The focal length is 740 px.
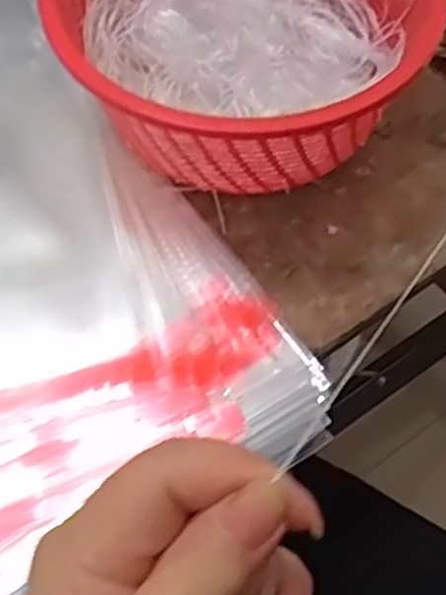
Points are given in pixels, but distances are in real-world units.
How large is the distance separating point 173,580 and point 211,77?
0.270 meters

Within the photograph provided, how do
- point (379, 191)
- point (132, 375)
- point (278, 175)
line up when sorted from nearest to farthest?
point (132, 375) → point (278, 175) → point (379, 191)

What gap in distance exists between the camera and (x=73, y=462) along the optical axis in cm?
30.2

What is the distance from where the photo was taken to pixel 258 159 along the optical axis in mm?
340

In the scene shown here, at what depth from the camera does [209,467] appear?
185mm

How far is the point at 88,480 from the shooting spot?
0.980ft

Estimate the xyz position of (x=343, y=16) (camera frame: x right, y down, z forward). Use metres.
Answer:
(0.067, -0.153, 0.422)

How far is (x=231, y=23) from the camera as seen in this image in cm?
40.4

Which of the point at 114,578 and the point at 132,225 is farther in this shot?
the point at 132,225

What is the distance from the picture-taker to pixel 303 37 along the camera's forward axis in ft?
1.375

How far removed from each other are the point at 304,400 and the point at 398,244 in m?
0.101

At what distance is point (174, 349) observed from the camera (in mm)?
323

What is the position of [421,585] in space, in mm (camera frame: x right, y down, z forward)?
(111, 161, 393)

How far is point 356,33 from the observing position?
1.364ft

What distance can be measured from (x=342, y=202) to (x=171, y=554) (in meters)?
0.245

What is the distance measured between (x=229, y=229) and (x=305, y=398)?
0.100 meters

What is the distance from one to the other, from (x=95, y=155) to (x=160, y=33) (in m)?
0.071

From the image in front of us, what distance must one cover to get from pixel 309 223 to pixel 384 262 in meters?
0.043

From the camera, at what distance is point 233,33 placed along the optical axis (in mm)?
397

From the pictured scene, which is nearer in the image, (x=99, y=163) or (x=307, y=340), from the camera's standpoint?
(x=307, y=340)

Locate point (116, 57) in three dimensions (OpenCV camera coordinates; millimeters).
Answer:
(-53, -120, 393)

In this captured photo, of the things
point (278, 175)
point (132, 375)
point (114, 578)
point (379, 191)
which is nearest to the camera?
point (114, 578)

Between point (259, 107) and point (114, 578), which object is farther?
point (259, 107)
